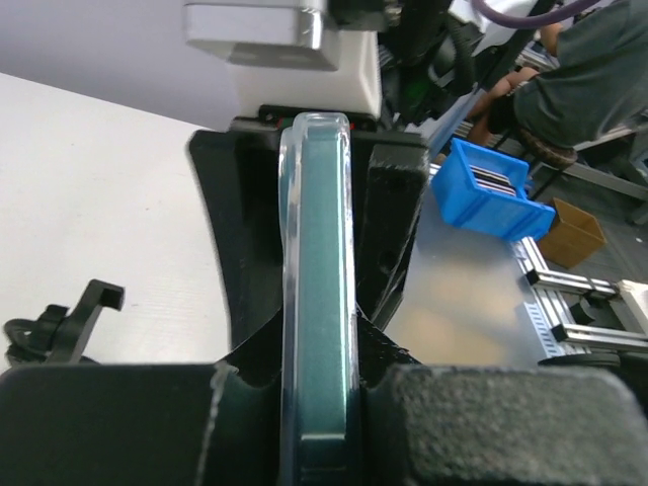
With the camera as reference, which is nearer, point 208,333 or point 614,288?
point 208,333

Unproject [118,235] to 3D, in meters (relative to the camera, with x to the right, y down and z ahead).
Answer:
(-0.273, -0.018, 0.519)

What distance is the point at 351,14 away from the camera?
0.393 ft

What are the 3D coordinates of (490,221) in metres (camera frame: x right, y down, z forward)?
(0.343, -0.059, 0.828)

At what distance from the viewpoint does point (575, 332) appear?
2.467 ft

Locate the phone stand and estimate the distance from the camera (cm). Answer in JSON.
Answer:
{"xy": [61, 323], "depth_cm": 23.7}

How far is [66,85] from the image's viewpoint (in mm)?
673

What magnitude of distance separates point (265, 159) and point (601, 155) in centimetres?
391.0

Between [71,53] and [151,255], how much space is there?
0.390 meters

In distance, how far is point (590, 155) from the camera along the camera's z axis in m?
3.242

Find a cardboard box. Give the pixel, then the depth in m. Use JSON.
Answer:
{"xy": [572, 234], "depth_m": 2.314}

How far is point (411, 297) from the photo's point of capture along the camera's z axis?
26.12 inches

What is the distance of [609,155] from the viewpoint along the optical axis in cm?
323.9

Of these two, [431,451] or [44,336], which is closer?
[431,451]

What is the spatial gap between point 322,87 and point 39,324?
216 mm

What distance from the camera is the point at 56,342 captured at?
22.7 cm

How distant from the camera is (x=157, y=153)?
63.1cm

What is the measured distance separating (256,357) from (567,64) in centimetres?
191.9

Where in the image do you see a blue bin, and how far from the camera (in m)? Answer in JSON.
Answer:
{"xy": [492, 191], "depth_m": 0.759}

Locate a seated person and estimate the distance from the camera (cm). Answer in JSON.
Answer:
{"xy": [588, 71], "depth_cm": 151.9}

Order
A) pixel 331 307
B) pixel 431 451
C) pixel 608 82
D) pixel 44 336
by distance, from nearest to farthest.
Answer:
pixel 431 451, pixel 331 307, pixel 44 336, pixel 608 82
